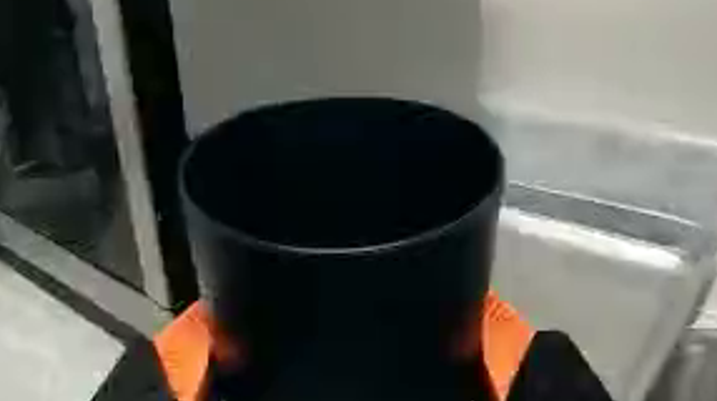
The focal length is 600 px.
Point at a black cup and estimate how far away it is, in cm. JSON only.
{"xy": [337, 211], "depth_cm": 19.6}
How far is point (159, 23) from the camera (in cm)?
29.5
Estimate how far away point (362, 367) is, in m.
0.127
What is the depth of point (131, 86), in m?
0.296
